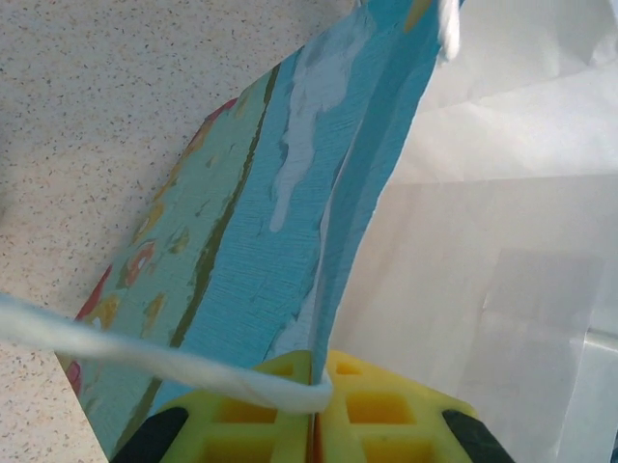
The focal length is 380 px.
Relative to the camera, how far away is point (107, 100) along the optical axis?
1.120 ft

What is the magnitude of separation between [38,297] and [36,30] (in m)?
0.240

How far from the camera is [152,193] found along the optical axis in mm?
338

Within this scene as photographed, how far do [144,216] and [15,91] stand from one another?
0.512 feet

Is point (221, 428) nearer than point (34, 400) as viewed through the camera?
Yes

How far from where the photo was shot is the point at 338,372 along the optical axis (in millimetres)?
79

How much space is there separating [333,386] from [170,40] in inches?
15.47

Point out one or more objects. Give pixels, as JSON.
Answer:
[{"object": "white handle cord", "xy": [145, 351]}]

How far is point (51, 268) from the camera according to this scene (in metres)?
0.306

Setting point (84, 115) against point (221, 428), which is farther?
point (84, 115)

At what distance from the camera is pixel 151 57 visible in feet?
1.178

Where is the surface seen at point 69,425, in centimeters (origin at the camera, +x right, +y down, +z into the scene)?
(-18.7, 15.2, 29.0)

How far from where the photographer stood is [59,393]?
293 millimetres

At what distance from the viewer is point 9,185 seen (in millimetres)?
309

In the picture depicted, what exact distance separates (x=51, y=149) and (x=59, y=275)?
4.34 inches

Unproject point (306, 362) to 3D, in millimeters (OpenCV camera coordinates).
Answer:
(-1, 28, 81)

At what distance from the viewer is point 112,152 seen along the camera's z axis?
1.098 ft

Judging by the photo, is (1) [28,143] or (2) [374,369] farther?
(1) [28,143]
